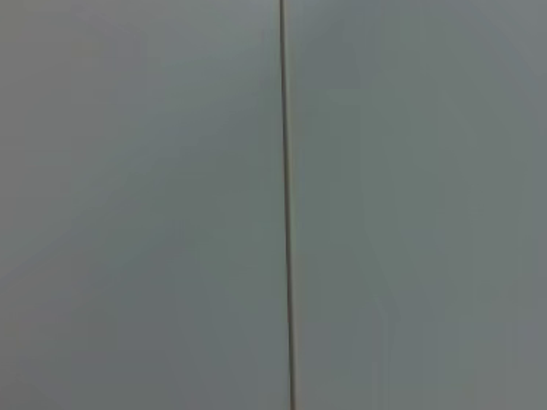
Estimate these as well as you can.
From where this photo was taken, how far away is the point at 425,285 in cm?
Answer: about 63.3 centimetres
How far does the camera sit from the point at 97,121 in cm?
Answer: about 48.9 centimetres
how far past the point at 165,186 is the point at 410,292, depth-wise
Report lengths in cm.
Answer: about 11.3 centimetres
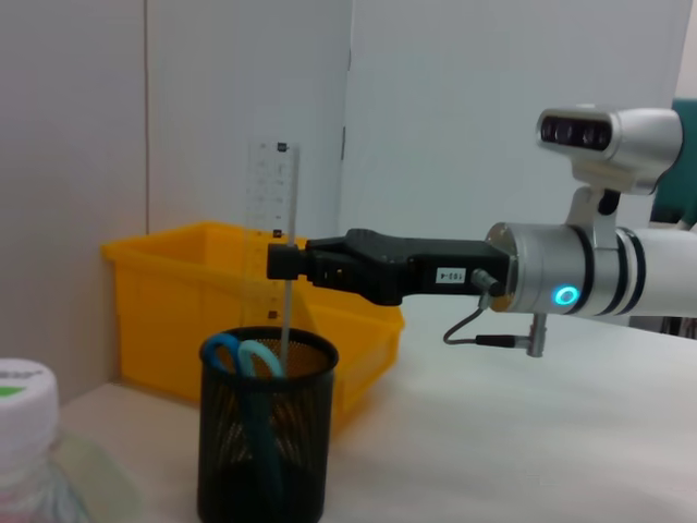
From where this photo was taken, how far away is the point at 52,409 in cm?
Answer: about 17.8 centimetres
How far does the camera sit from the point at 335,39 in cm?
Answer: about 83.2 centimetres
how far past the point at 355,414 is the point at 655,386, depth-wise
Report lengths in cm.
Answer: about 10.0 centimetres
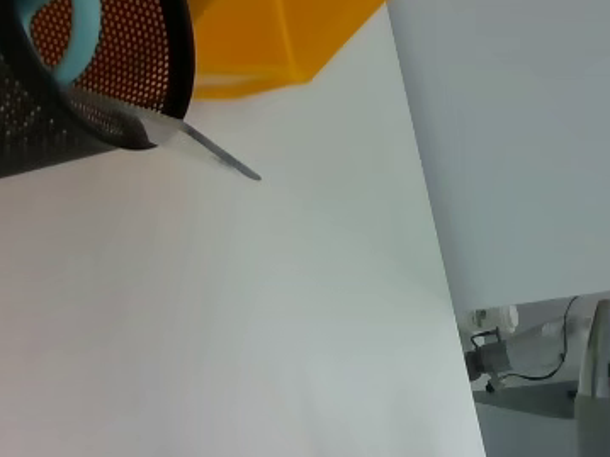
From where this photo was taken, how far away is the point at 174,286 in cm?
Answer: about 46.6 centimetres
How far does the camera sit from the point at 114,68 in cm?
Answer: about 32.1 centimetres
